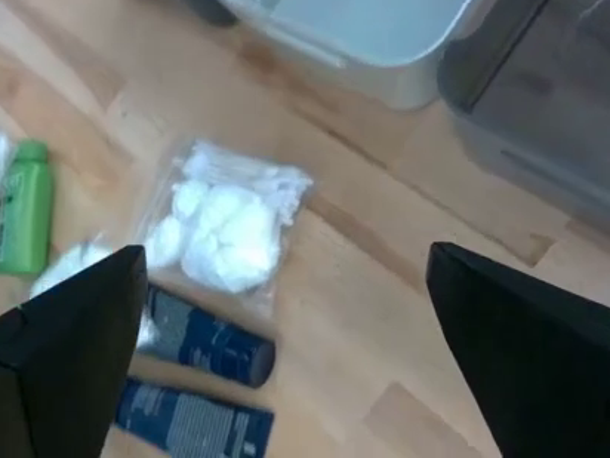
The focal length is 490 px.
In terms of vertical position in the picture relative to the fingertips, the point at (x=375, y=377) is further down.
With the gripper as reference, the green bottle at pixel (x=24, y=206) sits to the left.
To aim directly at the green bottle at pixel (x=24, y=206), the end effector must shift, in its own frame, down.
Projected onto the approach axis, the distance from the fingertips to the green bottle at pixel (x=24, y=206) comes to 21.4 cm.
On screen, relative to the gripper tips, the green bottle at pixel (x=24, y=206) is higher.
